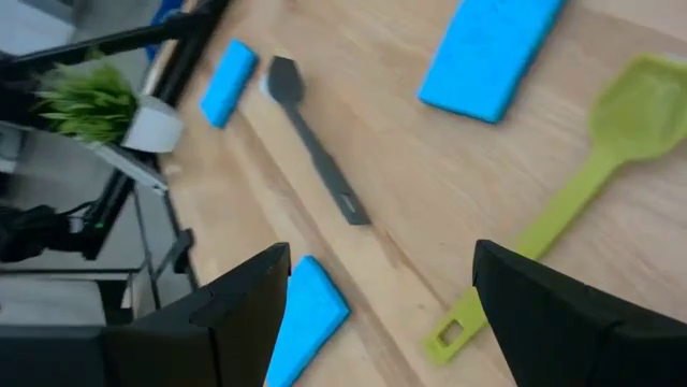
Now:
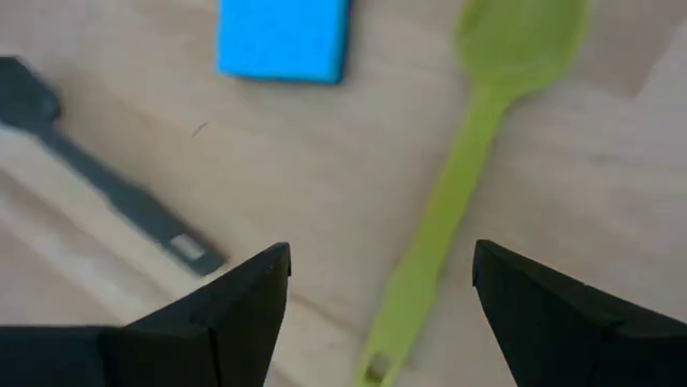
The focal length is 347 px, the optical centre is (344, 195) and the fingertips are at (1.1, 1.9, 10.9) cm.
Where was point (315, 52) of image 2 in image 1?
[486, 98]
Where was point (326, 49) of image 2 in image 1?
[496, 99]
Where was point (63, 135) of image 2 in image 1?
[297, 113]
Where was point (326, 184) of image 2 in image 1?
[461, 191]
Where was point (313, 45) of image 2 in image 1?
[486, 94]
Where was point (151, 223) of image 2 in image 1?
[332, 181]
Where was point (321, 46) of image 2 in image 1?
[492, 96]
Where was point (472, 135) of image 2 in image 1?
[582, 180]
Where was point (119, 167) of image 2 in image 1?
[322, 141]
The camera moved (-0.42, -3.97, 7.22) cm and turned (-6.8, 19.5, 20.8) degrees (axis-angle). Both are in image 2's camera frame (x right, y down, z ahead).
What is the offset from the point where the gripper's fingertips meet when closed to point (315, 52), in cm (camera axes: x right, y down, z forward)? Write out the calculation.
Same point in image 1: (486, 98)
Lens distortion: small
Without the rotation = (486, 98) rotated by (6.8, -19.5, -20.8) degrees = (317, 36)
Parallax in y = 36 - 52 = -16 px
Pixels from centre = 36 - 195 = -159 px
Depth = (focal length · move down - pixels from centre · move ahead) / parallax = (347 · (-3.97) - (-159) · 7.22) / (-16) = (-1377.59 - (-1147.98)) / (-16) = -229.61 / (-16) = 14.4 cm
Right of the camera = (x - centre x) · depth / focal length = (315 - 344) · 14.4 / 347 = -1.2 cm
Down from the camera = (y - centre y) · depth / focal length = (52 - 195) · 14.4 / 347 = -5.9 cm
From the fingertips = (right, down, depth) - fingertips = (-1.2, -5.9, 14.4) - (1.1, 1.9, 10.9) = (-2.3, -7.8, 3.5) cm
Between the fingers? no
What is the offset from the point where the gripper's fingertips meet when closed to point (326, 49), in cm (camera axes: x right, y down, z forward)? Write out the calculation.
Same point in image 1: (496, 99)
Lens distortion: small
Without the rotation = (496, 99) rotated by (6.8, -19.5, -20.8) degrees = (326, 35)
Parallax in y = 35 - 49 = -14 px
Pixels from centre = 35 - 195 = -160 px
Depth = (focal length · move down - pixels from centre · move ahead) / parallax = (347 · (-3.97) - (-160) · 7.22) / (-14) = (-1377.59 - (-1155.2)) / (-14) = -222.39 / (-14) = 15.9 cm
Right of the camera = (x - centre x) · depth / focal length = (326 - 344) · 15.9 / 347 = -0.8 cm
Down from the camera = (y - centre y) · depth / focal length = (49 - 195) · 15.9 / 347 = -6.7 cm
From the fingertips = (right, down, depth) - fingertips = (-0.8, -6.7, 15.9) - (1.1, 1.9, 10.9) = (-1.9, -8.6, 5.0) cm
Between the fingers? no
